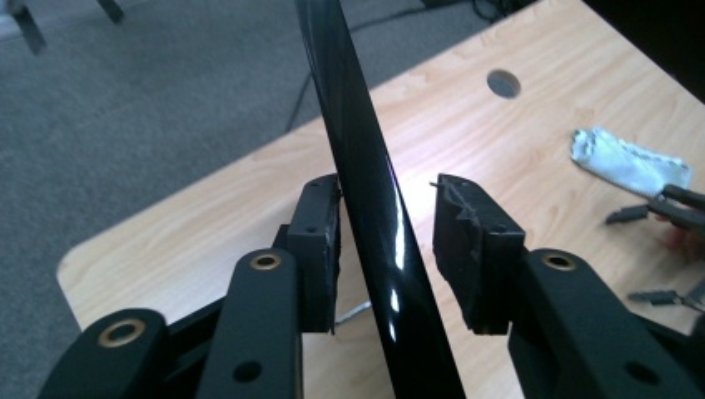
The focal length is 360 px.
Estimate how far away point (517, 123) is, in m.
0.46
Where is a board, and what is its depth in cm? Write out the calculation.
Location: (379, 225)
Endpoints: (348, 209), (401, 193)
Size in pixels = √((401 - 348)² + (209 - 193)²) = 55 px
Actual size ≈ 1.4 cm
Distance from the camera = focal length · actual size / size in pixels = 360 · 1.4 / 55 = 9.2 cm
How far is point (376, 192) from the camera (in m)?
0.09
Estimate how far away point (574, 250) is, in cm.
40.5
